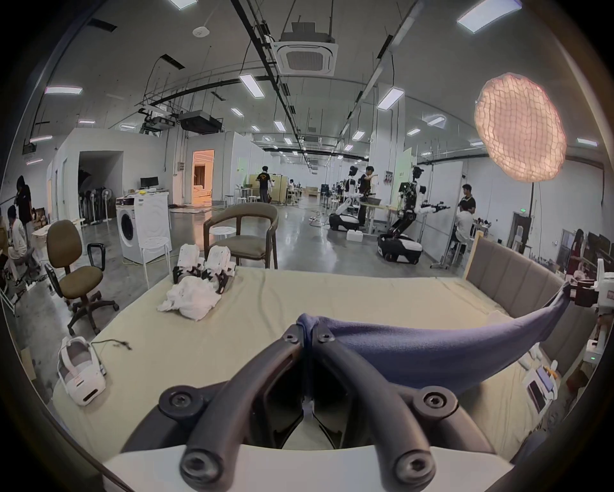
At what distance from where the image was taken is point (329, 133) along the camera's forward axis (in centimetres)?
740.1

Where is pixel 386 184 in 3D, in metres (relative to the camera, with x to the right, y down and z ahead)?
(2.585, -2.037, 5.341)

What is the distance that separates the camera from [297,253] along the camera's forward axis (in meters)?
2.718

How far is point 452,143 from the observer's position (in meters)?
5.481

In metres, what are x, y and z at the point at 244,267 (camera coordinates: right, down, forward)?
(-0.371, 0.125, 1.029)

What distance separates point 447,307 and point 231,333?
1.012 meters

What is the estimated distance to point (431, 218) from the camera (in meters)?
2.906

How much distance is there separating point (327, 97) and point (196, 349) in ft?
25.101

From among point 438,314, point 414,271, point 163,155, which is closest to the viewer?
point 438,314

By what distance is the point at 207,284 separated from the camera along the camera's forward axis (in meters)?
0.720

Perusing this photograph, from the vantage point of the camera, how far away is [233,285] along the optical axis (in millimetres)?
834

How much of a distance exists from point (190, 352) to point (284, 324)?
0.344 m

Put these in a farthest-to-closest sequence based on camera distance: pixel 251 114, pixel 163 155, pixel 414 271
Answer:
pixel 251 114 → pixel 163 155 → pixel 414 271

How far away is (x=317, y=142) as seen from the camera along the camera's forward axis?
23.012 ft

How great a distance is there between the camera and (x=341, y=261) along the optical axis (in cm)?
255.2

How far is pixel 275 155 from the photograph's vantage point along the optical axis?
272.50 inches

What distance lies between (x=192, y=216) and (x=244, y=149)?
372.0cm

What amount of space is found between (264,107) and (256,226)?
5152 mm

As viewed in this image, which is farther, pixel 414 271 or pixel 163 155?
pixel 163 155

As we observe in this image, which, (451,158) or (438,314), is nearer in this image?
(438,314)

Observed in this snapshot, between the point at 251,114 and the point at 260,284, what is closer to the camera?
the point at 260,284

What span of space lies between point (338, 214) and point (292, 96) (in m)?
5.340

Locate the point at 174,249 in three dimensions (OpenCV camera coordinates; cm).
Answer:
(-206.2, 4.0, 233.4)
